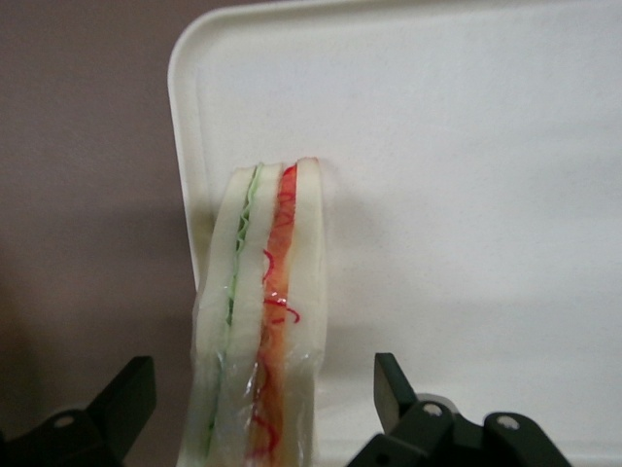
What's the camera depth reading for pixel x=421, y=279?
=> 21.3 centimeters
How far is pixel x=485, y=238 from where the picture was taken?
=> 20.5 centimeters
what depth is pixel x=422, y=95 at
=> 19.3 centimeters
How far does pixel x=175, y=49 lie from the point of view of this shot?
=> 19.1 centimeters
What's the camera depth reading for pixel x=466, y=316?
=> 21.5 centimeters
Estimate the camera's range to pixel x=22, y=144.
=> 22.0 centimeters
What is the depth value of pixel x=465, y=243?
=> 20.6 centimeters
